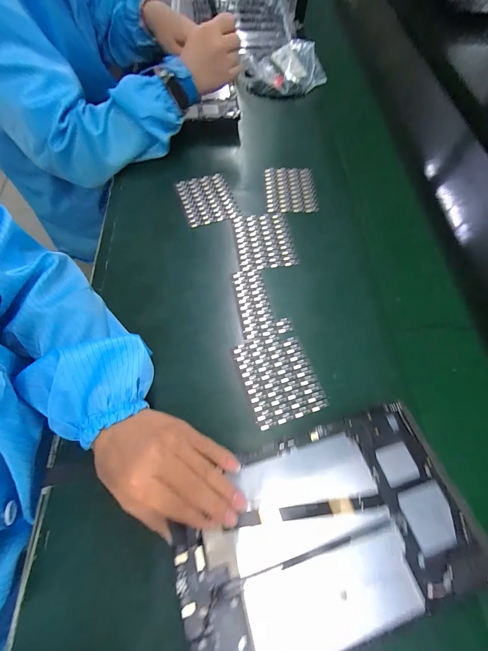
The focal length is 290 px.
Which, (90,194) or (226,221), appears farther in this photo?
(90,194)

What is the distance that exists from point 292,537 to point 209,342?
207mm

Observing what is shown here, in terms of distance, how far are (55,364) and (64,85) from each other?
434 millimetres

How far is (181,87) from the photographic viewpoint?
44.5 cm

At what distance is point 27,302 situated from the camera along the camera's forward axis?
26.7 cm

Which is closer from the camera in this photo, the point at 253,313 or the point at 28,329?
the point at 28,329

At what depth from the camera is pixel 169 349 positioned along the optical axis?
0.341 m

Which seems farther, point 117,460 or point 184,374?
point 184,374

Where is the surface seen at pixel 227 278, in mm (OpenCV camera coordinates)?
(-23, -64, 390)

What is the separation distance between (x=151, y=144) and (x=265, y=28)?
60.5 cm

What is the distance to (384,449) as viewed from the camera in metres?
0.276

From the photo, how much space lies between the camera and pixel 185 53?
21.40 inches

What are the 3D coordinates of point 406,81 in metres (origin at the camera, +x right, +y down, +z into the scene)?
(0.472, -0.711, 0.836)

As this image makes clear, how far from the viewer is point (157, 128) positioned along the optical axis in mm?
453

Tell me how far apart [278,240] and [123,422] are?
0.311m

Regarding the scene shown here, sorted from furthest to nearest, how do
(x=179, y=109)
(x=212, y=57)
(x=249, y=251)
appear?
(x=212, y=57)
(x=179, y=109)
(x=249, y=251)

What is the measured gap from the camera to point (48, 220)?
0.686 meters

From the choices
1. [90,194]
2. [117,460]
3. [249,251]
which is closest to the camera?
[117,460]

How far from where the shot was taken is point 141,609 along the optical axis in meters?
0.251

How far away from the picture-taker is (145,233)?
1.390ft

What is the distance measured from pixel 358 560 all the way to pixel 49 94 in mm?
672

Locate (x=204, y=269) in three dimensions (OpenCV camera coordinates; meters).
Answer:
(-0.054, -0.076, 0.394)

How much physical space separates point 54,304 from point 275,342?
0.776ft
